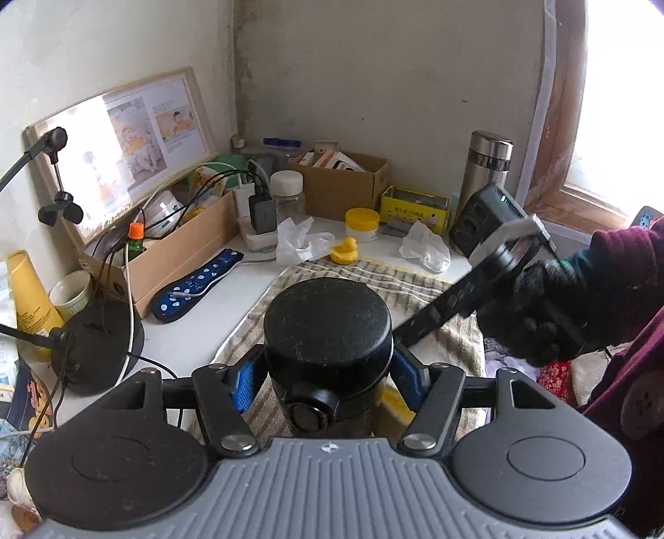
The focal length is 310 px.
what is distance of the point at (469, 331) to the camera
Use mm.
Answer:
395
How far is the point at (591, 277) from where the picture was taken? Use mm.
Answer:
203
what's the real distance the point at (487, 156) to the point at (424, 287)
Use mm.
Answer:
244
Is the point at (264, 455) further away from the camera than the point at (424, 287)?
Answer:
No
